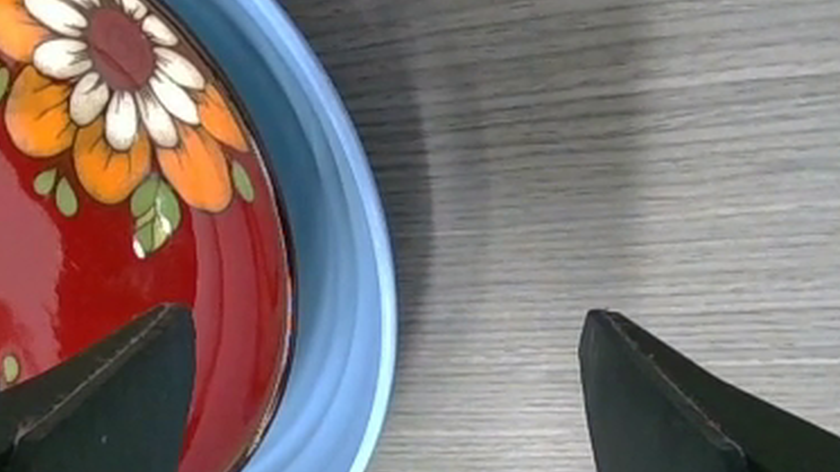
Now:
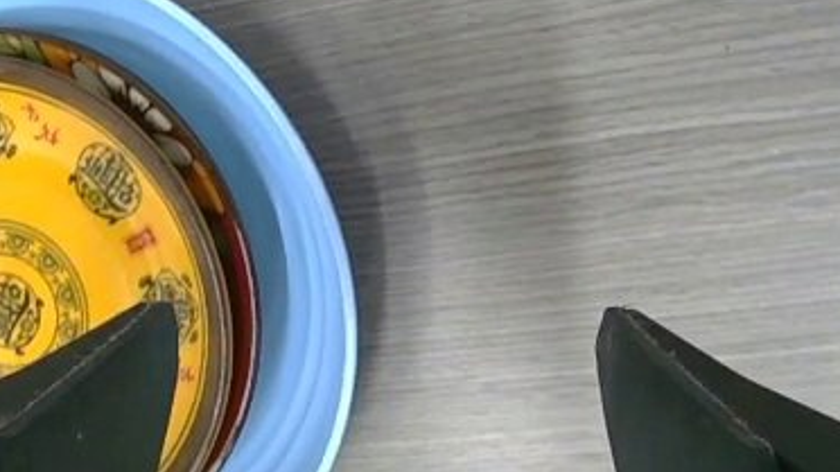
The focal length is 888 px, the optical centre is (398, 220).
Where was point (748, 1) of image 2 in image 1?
out of view
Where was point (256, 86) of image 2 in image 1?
[268, 10]
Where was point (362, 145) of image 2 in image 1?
[406, 78]
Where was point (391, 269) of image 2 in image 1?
[439, 233]
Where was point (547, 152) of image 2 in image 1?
[646, 96]
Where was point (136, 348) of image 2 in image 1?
on the gripper
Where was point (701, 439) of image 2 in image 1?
on the gripper
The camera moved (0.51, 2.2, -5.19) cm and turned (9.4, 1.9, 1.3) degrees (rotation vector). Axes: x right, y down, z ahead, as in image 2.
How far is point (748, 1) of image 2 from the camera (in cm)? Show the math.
In image 1: out of view, so can't triangulate
Depth ≈ 22.5 cm
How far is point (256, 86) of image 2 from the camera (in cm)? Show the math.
In image 1: (268, 10)
Lens distortion: small
Without the rotation = (268, 10) rotated by (-9.4, -1.9, -1.3) degrees = (238, 162)
Parallax in y = 162 - 86 = 76 px
Pixels from centre = 162 - 220 = -58 px
Depth = (focal length × move down - pixels from centre × move ahead) / parallax = (888 × 2.2 - (-58) × (-5.19)) / 76 = (1953.6 - 301.02) / 76 = 1652.58 / 76 = 21.7 cm
